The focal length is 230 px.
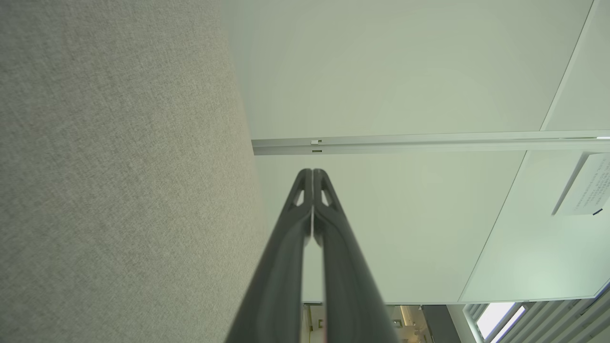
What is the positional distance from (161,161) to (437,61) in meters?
0.694

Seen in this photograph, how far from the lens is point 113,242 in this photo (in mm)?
158

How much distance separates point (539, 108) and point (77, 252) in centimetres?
98.2

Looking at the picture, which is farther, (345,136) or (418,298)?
(418,298)

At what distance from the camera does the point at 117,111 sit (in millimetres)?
161

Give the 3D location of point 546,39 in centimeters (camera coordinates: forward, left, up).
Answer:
(54.5, -60.6, 31.1)

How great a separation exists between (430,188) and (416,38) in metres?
0.517

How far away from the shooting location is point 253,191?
1.474ft

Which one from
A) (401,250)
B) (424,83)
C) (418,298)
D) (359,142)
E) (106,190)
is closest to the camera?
(106,190)

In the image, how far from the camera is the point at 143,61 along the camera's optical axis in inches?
7.23

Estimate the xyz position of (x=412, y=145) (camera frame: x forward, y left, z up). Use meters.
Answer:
(0.756, -0.349, 0.060)

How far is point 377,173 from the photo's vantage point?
84.6cm

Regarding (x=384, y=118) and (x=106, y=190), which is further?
(x=384, y=118)

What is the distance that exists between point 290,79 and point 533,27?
63.4cm

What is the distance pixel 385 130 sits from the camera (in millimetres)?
750

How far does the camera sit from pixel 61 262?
12.6 centimetres

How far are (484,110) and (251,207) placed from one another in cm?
71.1

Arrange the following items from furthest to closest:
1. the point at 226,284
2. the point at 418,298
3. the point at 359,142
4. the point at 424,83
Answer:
the point at 418,298 > the point at 359,142 > the point at 424,83 > the point at 226,284

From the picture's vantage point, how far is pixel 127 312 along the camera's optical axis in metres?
0.168

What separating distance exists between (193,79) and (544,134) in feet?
3.107

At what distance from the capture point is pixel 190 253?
9.53 inches

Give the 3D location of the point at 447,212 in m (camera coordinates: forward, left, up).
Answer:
(0.893, -0.551, -0.192)

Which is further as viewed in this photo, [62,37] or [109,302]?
[109,302]
